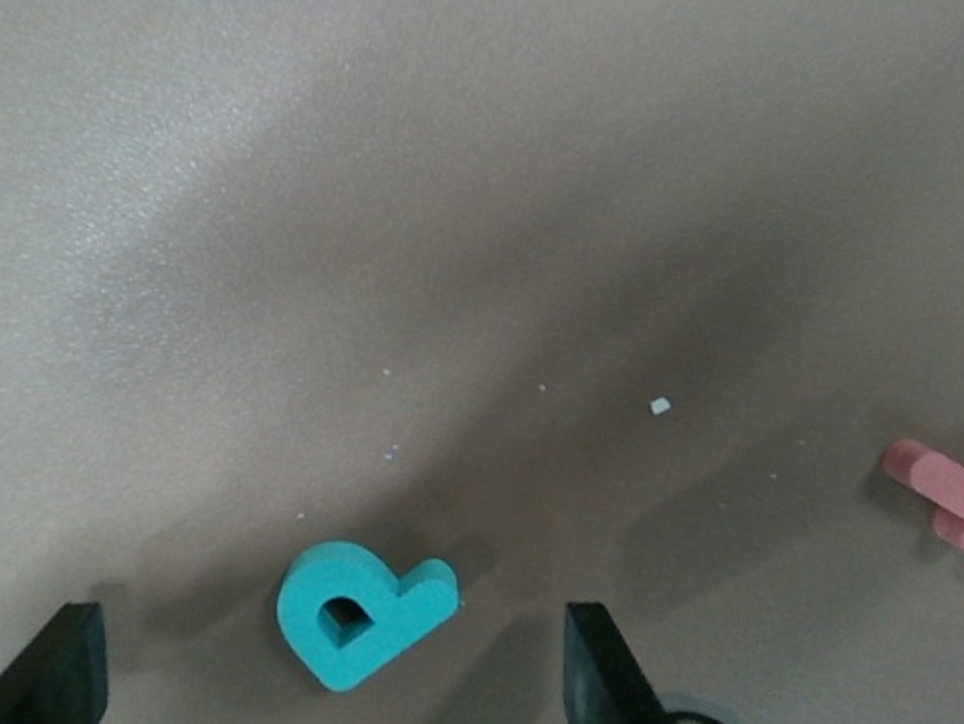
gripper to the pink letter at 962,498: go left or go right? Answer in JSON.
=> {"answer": "right"}
